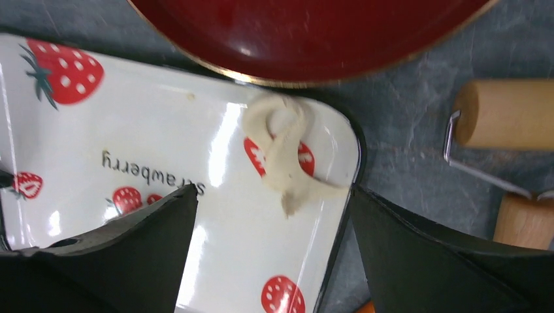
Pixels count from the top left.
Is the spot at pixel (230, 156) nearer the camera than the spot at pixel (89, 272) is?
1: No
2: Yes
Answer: 1
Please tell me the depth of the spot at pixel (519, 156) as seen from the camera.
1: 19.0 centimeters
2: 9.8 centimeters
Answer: 1
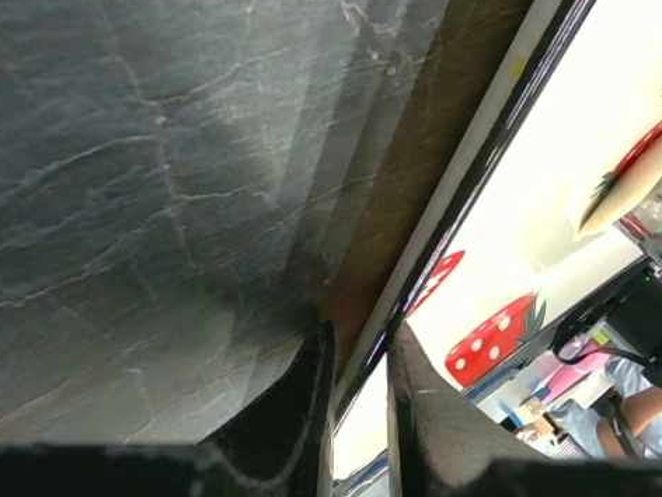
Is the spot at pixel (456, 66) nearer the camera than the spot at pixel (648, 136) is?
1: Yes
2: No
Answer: 1
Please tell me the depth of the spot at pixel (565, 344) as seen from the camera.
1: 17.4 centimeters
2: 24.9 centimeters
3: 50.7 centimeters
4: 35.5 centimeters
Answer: 3
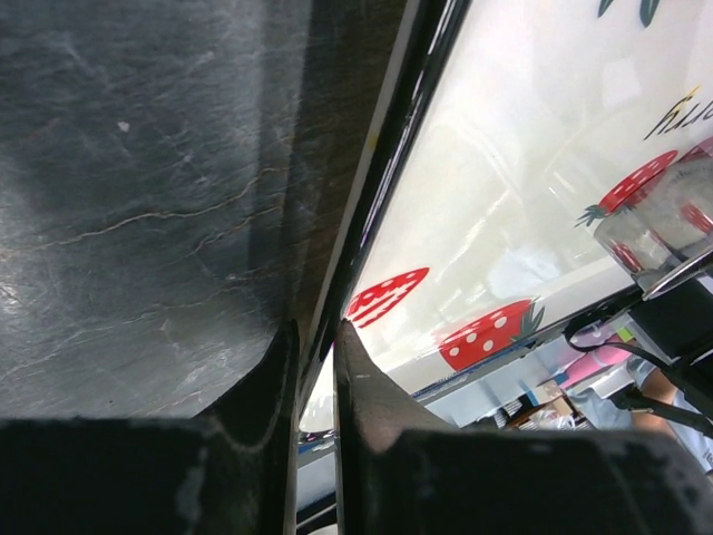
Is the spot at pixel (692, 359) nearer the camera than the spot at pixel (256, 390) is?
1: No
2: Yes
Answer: 1
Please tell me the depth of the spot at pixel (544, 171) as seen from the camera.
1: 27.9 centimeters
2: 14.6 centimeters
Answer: 2
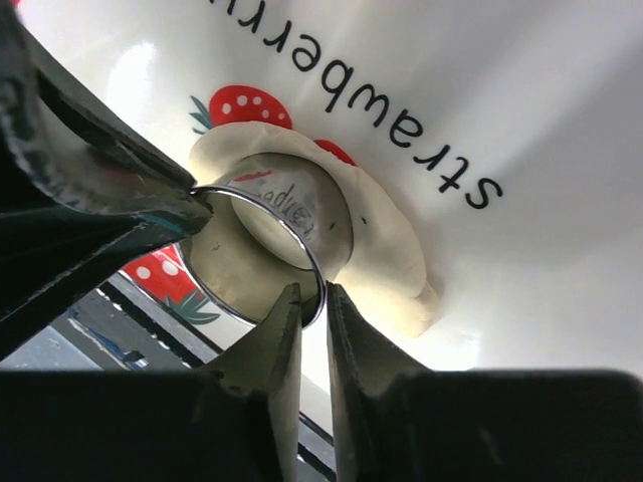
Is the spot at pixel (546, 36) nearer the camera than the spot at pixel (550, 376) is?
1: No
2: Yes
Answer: 1
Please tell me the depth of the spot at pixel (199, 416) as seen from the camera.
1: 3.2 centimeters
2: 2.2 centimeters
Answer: 1
